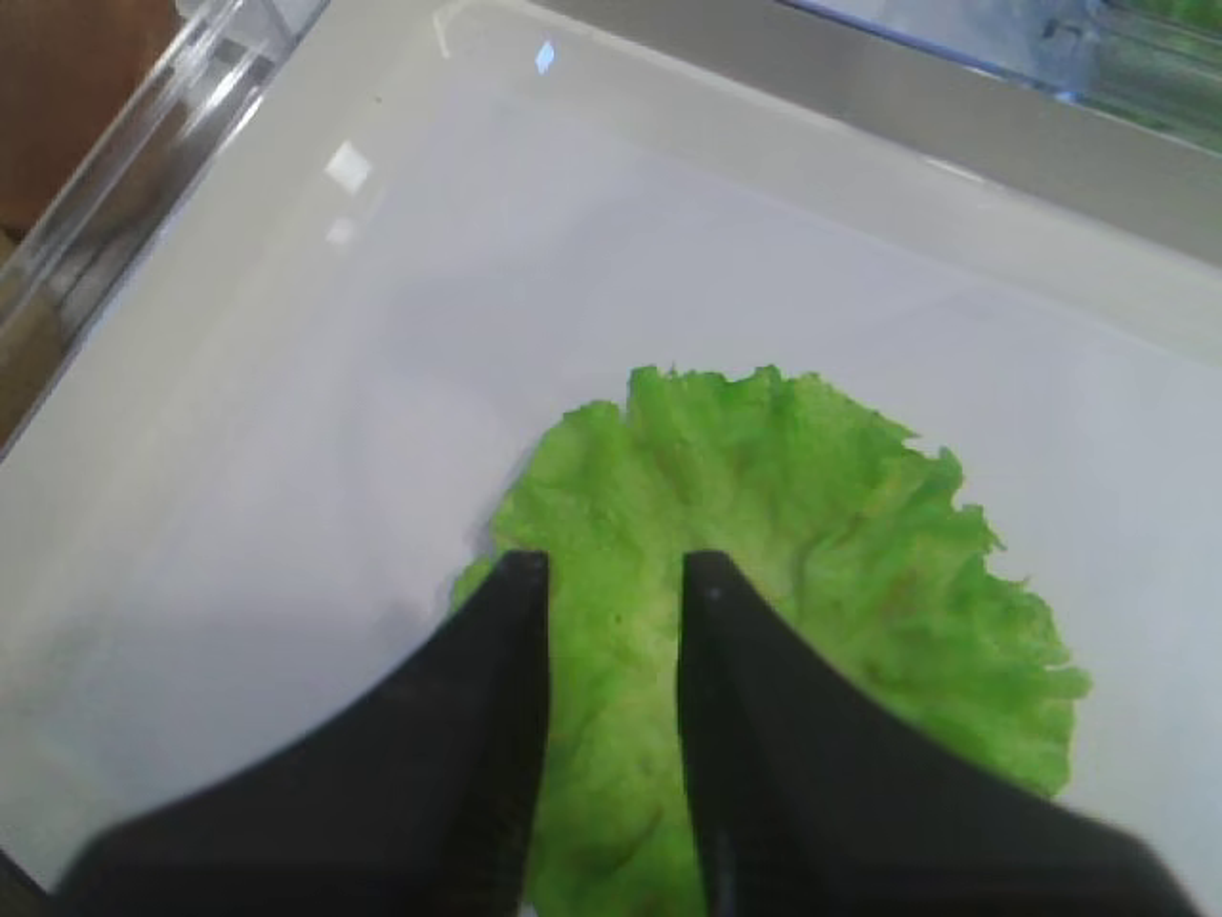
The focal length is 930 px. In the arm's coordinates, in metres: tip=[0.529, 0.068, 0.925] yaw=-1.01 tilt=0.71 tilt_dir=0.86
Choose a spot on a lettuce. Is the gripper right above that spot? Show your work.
Lettuce: at (800, 553)
Where the gripper would land: (708, 656)
Gap right in the picture ≈ 0.021 m
Gap up in the picture ≈ 0.022 m
Picture right, in the arm's axes = (cos(yaw), sin(yaw)) = (cos(-1.01), sin(-1.01)) = (0.532, -0.847)
Picture up, in the arm's axes = (-sin(yaw), cos(yaw)) = (0.847, 0.532)
Move = gap right * picture right + gap up * picture up = 0.021 * (0.532, -0.847) + 0.022 * (0.847, 0.532) = (0.030, -0.006) m
New position = tip + move = (0.529, 0.068) + (0.030, -0.006) = (0.559, 0.062) m
Distance to move = sqrt(0.030^2 + (-0.006)^2) = 0.031 m
Lined up (within 0.02 m)? 0.031 >= 0.02, so no
